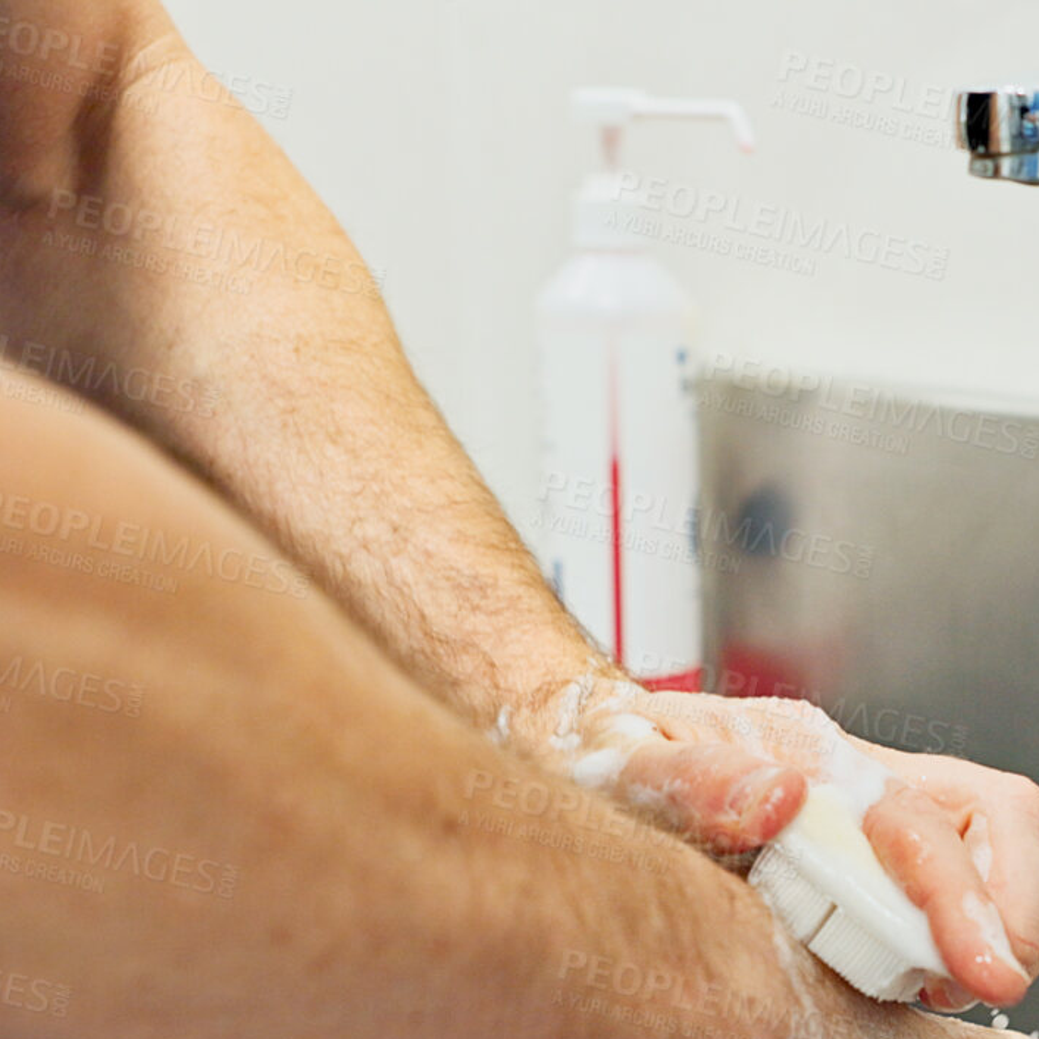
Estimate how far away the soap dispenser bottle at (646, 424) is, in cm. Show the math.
Opposite edges: (688, 98), (631, 674)
True span ≈ 26.9 cm
Span in pixels = √((688 - 631)² + (674 - 98)²) = 579 px
Focal length ≈ 1850 px
Depth = focal length × true span / span in pixels = 1850 × 26.9 / 579 = 85.9 cm
